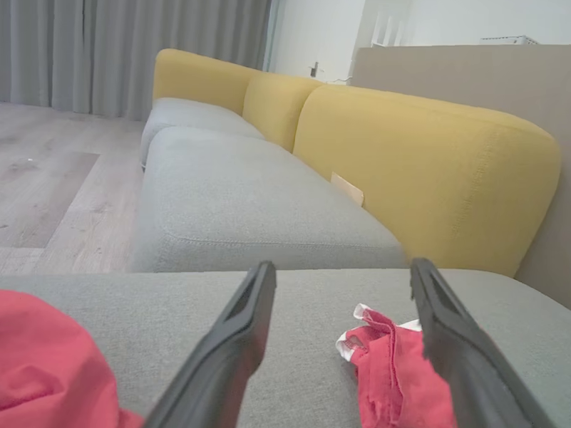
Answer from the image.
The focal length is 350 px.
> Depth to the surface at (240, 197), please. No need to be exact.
0.8 m
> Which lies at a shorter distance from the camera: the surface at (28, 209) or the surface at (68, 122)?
the surface at (28, 209)
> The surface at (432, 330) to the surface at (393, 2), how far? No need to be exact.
2.1 m
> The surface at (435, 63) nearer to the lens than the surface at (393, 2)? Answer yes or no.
yes
